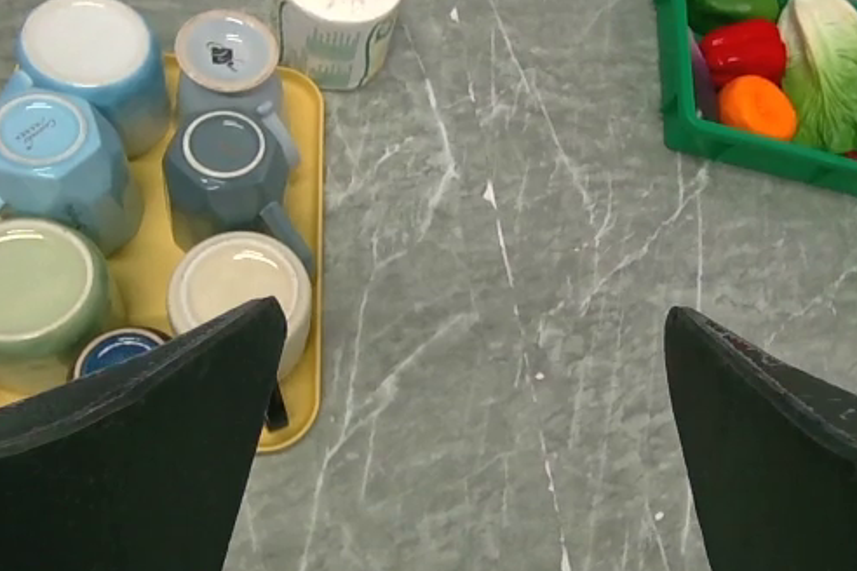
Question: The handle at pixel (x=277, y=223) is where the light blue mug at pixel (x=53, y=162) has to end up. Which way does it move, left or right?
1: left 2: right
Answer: 2

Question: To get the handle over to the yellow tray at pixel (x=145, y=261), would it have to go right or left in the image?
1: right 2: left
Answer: 2

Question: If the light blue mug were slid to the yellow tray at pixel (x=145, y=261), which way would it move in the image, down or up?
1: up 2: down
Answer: 2

